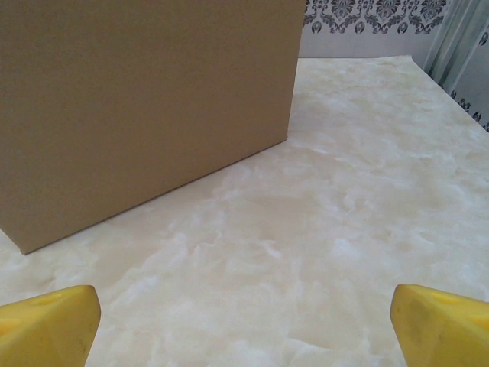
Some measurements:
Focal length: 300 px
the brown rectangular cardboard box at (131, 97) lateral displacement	left by 6.5 cm
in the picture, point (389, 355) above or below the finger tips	below
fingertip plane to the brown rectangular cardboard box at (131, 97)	11.0 cm
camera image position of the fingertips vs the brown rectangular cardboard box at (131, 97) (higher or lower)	lower
